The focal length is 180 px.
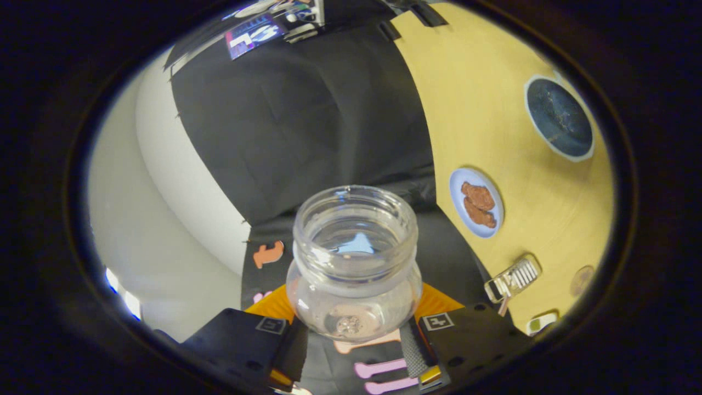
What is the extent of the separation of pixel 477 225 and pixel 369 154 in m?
0.627

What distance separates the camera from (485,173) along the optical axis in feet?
1.000

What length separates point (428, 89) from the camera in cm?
31.4

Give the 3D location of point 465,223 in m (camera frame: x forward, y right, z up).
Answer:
(0.434, 0.305, -0.058)

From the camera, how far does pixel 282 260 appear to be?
3.311 ft

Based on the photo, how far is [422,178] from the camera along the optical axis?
0.868 meters

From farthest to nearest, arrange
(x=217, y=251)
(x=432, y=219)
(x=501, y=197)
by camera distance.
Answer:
1. (x=217, y=251)
2. (x=432, y=219)
3. (x=501, y=197)

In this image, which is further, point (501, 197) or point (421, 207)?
point (421, 207)

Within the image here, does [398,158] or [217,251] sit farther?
[217,251]

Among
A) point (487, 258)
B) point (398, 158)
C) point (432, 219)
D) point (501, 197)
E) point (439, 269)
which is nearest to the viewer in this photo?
point (501, 197)

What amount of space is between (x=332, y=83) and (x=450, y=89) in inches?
17.84

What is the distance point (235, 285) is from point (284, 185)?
9.361 ft

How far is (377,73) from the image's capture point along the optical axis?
488 millimetres

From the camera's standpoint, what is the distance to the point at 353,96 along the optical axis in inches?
22.76

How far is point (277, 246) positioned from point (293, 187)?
0.498 m

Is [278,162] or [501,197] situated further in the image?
[278,162]

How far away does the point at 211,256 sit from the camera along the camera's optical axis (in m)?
2.116

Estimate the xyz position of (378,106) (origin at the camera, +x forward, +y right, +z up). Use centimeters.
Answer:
(63.0, 8.9, 46.2)

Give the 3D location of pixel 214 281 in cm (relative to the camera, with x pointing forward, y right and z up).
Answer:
(196.5, -230.0, -143.4)

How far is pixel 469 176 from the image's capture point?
354 millimetres

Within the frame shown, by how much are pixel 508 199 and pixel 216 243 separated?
9.201 feet

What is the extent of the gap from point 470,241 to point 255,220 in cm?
135.5

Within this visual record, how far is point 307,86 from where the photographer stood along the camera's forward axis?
503 mm
